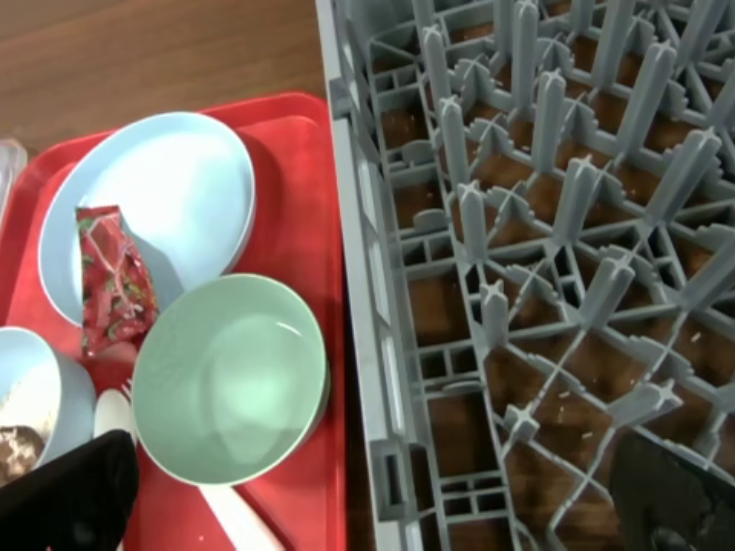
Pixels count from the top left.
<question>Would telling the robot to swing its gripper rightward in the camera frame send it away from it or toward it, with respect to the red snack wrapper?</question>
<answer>away from it</answer>
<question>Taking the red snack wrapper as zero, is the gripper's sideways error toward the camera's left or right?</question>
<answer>right</answer>
